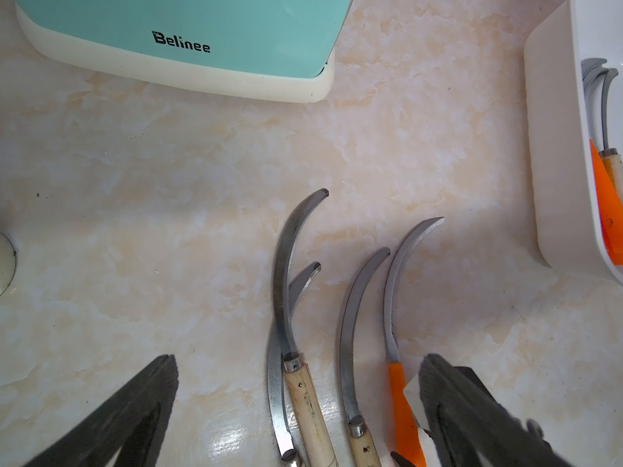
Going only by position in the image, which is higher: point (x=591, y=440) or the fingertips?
the fingertips
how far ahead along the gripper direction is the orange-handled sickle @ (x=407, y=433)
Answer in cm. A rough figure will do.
7
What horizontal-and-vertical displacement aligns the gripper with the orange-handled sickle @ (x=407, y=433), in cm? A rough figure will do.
11 to the right; 19 down
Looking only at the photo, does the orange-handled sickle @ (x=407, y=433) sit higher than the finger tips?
no
